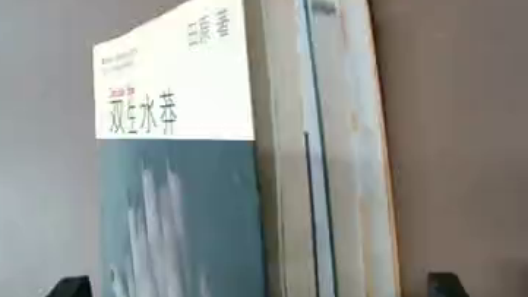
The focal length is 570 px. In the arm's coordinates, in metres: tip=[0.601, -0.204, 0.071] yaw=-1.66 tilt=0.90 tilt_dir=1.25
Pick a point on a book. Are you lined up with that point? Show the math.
Book: at (179, 209)
Where the gripper would land if lowered straight down: (426, 240)
Offset right in the picture: about -0.074 m
Offset up in the picture: about 0.007 m
Picture right, in the arm's axes = (cos(yaw), sin(yaw)) = (cos(-1.66), sin(-1.66)) = (-0.089, -0.996)
Picture up, in the arm's axes = (-sin(yaw), cos(yaw)) = (0.996, -0.089)
Move = offset right * picture right + offset up * picture up = -0.074 * (-0.089, -0.996) + 0.007 * (0.996, -0.089) = (0.014, 0.073) m
Target = tip + move = (0.601, -0.204) + (0.014, 0.073) = (0.615, -0.131) m
Distance to move = sqrt(0.014^2 + 0.073^2) = 0.074 m
Lined up (within 0.02 m)? 0.074 >= 0.02, so no
